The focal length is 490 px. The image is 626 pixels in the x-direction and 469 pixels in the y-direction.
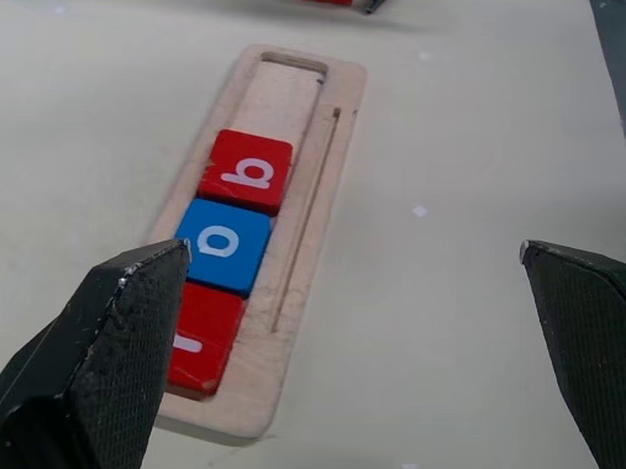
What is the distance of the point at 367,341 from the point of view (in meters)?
0.165

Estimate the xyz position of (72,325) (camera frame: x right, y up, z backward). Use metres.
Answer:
(-0.033, -0.012, -0.066)

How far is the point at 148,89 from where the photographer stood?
0.217 m

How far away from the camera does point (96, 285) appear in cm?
7.3

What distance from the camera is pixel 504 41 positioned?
0.252 metres

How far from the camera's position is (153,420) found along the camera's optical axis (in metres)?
0.083

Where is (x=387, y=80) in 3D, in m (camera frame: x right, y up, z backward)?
(0.035, 0.073, -0.229)

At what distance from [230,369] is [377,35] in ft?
0.595

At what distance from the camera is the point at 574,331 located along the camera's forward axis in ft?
0.273

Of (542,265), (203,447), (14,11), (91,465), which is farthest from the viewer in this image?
(14,11)

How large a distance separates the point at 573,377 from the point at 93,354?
0.077 m

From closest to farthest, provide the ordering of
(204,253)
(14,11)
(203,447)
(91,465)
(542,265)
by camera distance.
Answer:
(91,465) < (542,265) < (203,447) < (204,253) < (14,11)

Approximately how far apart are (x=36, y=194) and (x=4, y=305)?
0.149ft

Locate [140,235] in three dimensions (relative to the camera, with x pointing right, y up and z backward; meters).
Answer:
(-0.064, 0.000, -0.180)

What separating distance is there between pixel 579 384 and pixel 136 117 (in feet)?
0.625

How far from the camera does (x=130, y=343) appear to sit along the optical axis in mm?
73

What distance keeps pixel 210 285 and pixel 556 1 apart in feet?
0.842

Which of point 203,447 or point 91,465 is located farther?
point 203,447

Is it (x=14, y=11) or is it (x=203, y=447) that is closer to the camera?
(x=203, y=447)

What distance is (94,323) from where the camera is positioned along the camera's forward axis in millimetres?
66

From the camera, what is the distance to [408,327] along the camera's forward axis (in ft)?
0.552

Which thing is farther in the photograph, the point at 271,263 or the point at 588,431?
the point at 271,263

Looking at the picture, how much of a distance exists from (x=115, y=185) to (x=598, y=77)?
0.236 meters
